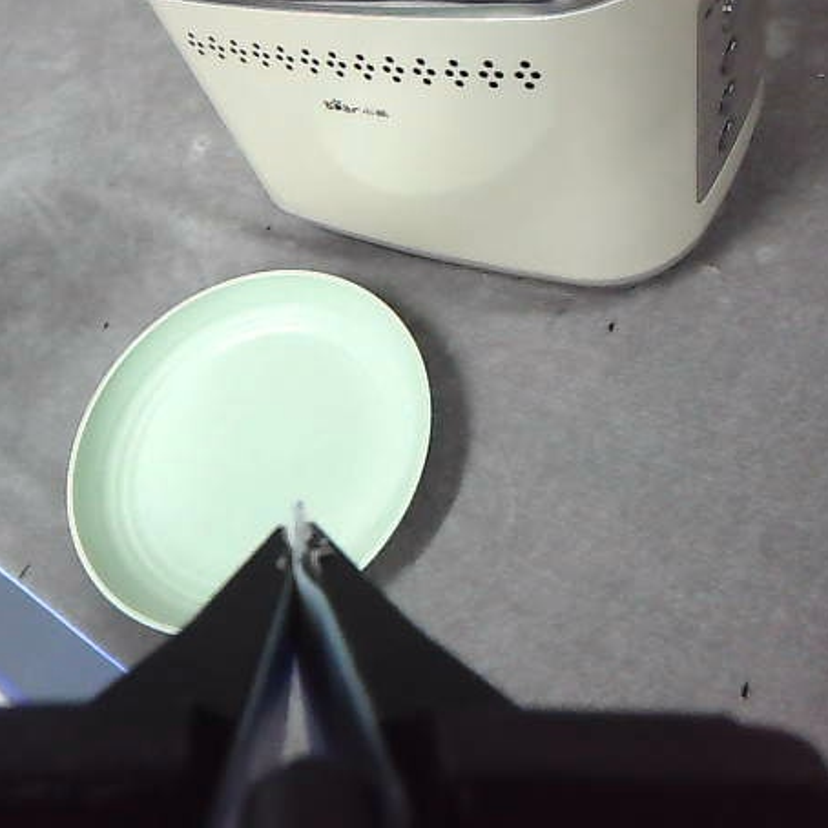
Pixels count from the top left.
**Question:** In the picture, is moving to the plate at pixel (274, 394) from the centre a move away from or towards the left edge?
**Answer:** towards

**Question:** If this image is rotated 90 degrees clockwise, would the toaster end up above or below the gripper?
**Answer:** below

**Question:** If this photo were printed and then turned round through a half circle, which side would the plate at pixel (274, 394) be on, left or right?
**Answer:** right

